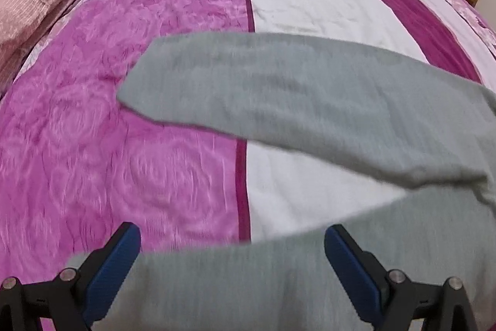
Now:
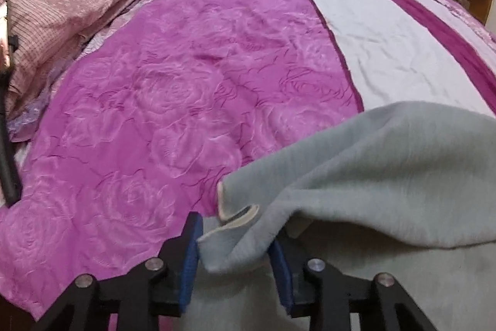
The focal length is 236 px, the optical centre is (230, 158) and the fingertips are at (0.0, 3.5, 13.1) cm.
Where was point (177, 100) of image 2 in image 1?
[73, 134]
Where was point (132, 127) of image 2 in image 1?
[41, 163]
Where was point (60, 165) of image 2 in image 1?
out of view
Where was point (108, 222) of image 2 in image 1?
[23, 252]
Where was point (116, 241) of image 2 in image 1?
[28, 267]
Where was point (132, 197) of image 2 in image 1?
[38, 230]
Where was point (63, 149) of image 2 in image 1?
out of view
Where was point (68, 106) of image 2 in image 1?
[3, 138]
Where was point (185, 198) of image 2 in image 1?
[68, 234]
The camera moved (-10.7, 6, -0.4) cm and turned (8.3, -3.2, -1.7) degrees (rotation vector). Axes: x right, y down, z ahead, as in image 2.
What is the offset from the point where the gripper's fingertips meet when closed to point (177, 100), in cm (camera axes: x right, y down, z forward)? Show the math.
Same point in image 1: (73, 134)
Lens distortion: too large to triangulate
Depth by eye ~ 23.4 cm
Right of the camera ~ -5.4 cm
Down from the camera ~ -6.0 cm
From the fingertips = (right, down, depth) - fingertips = (-5.4, -6.0, 23.4) - (0.0, 3.5, 13.1) = (-5.4, -9.5, 10.3) cm
Would closing now pinch that exact spot? no
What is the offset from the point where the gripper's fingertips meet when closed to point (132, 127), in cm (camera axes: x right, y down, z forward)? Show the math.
Same point in image 1: (41, 163)
Lens distortion: too large to triangulate
Depth by eye ~ 21.5 cm
Right of the camera ~ -9.5 cm
Down from the camera ~ -3.0 cm
From the fingertips = (right, down, depth) - fingertips = (-9.5, -3.0, 21.5) - (0.0, 3.5, 13.1) = (-9.5, -6.5, 8.4) cm
Would closing now pinch that exact spot? no
